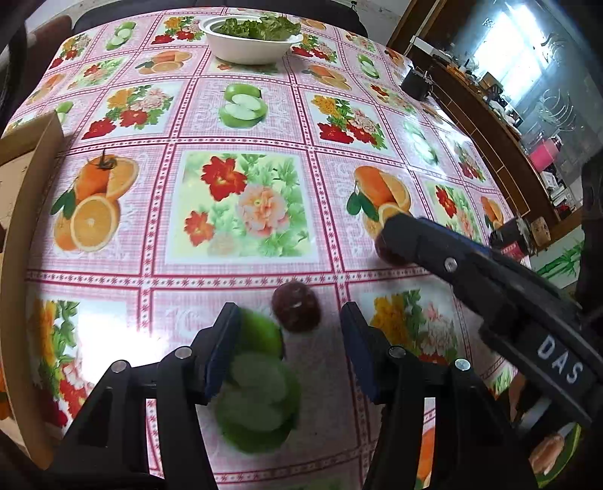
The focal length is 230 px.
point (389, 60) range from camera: 15.5 inches
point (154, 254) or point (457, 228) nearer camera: Point (154, 254)
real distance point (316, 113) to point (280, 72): 4.0 inches
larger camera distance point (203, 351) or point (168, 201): Point (168, 201)
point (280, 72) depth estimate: 10.0 inches
